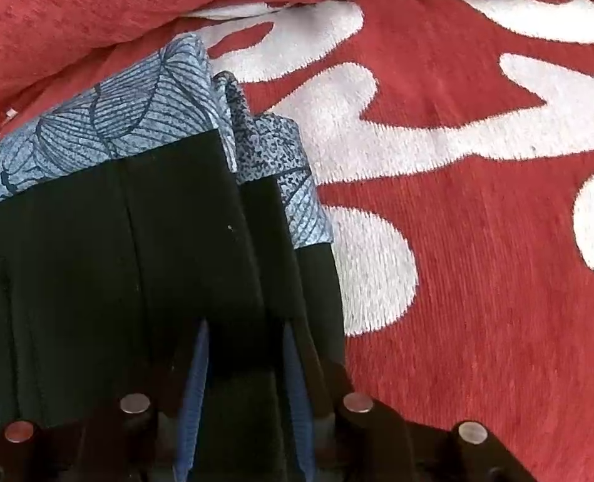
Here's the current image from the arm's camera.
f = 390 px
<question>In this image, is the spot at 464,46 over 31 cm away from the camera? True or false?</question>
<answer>False</answer>
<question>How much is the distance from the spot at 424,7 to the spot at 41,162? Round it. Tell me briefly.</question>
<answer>Approximately 21 cm.</answer>
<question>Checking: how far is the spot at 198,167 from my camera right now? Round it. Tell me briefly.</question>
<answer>12 cm from the camera.</answer>
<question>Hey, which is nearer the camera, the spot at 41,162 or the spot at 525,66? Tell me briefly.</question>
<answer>The spot at 41,162 is the nearer one.</answer>
